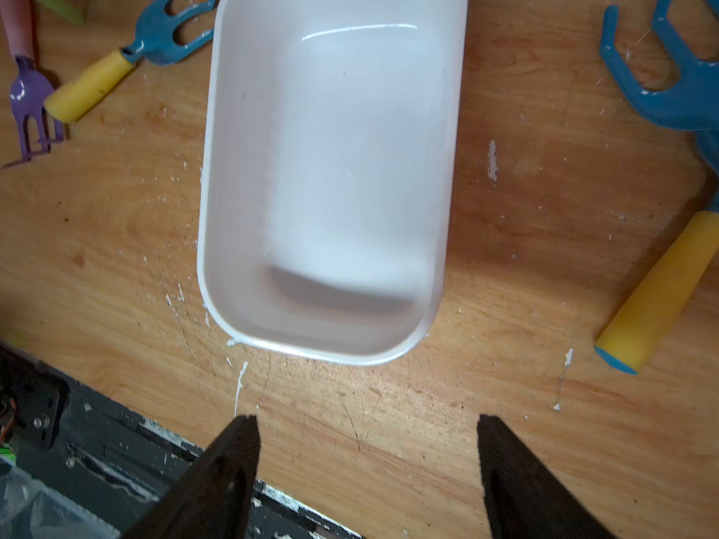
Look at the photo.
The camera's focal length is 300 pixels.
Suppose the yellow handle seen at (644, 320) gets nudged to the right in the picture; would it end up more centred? no
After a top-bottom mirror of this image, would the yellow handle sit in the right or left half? right
